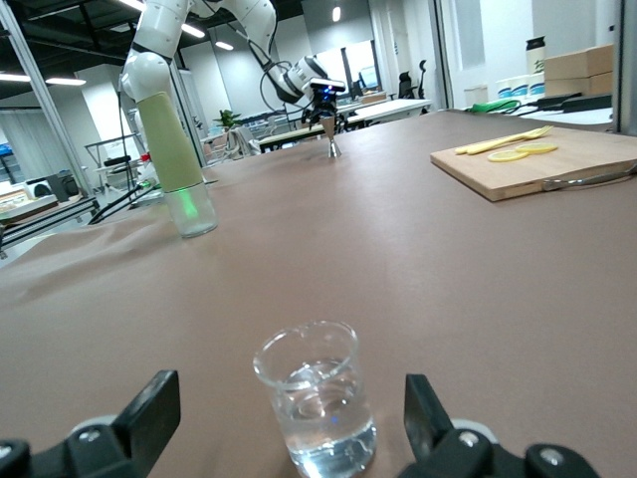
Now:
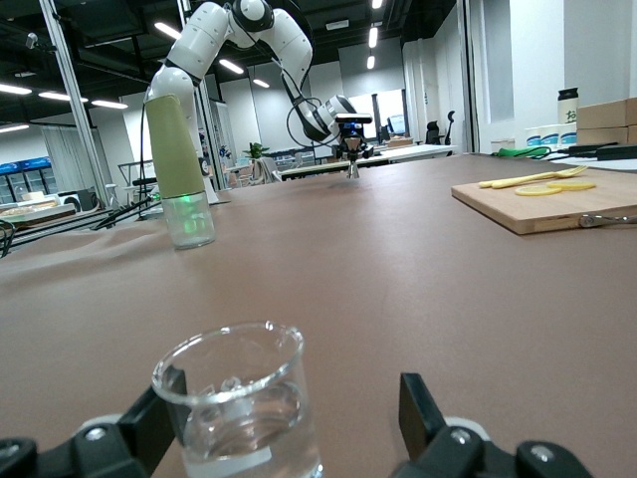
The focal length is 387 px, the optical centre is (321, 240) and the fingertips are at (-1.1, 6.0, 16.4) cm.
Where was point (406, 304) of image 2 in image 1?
[404, 275]
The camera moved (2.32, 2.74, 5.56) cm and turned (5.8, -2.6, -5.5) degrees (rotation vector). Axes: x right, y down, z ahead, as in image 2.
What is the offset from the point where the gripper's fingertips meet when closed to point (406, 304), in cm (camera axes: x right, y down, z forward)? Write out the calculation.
Same point in image 1: (404, 275)
Lens distortion: small
Without the rotation = (404, 275) rotated by (-5.8, 2.6, 5.5) degrees = (418, 324)
Shift in y = 324 - 304 = 20 px
Pixels from centre = 324 - 240 = 84 px
Depth = (focal length · move down - pixels from centre · move ahead) / shift = (387 · 2.74 - 84 · 5.56) / 20 = (1060.38 - 467.04) / 20 = 593.34 / 20 = 29.7 cm
Right of the camera = (x - centre x) · depth / focal length = (406 - 321) · 29.7 / 387 = 6.5 cm
Down from the camera = (y - centre y) · depth / focal length = (304 - 240) · 29.7 / 387 = 4.9 cm
From the fingertips = (right, down, depth) - fingertips = (6.5, 4.9, 29.7) - (-1.1, 6.0, 16.4) = (7.6, -1.1, 13.3) cm
Is that point where the fingertips would close? no
